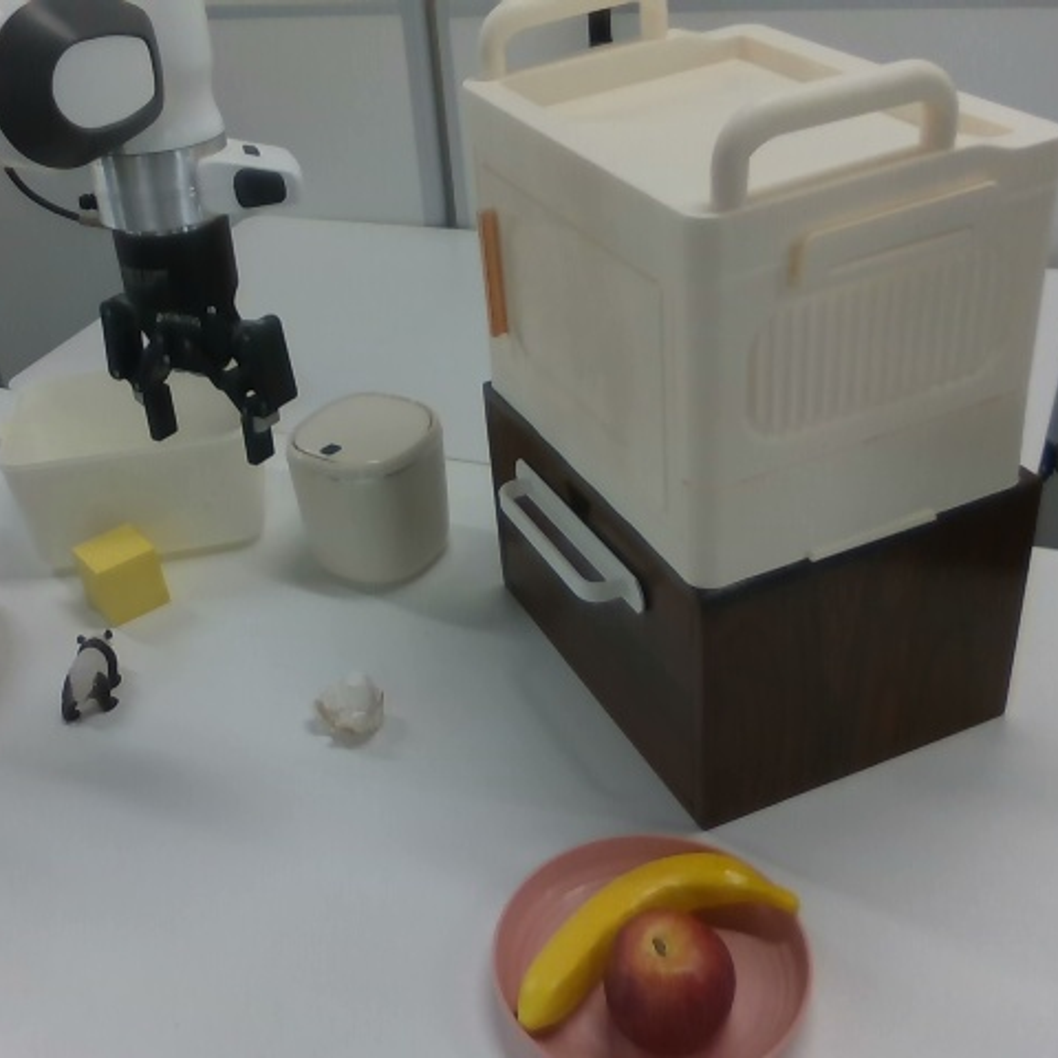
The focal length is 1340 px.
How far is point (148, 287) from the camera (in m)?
0.846
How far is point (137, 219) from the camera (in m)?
0.816
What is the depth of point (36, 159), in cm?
72.7
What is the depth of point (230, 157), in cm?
81.5
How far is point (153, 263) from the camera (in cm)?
83.6
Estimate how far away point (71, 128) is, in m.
0.719
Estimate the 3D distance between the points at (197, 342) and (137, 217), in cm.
9.5
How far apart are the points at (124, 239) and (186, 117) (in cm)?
9.3
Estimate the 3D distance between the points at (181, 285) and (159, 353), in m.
0.070
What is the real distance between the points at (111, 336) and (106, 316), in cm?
1.5
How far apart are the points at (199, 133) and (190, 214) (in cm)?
4.8
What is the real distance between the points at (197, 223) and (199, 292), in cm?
4.2
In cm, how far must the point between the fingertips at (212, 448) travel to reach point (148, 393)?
6.0
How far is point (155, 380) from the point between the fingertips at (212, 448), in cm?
6.3
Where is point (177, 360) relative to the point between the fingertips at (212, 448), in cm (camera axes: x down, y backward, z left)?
-5.7, 3.9, 1.8
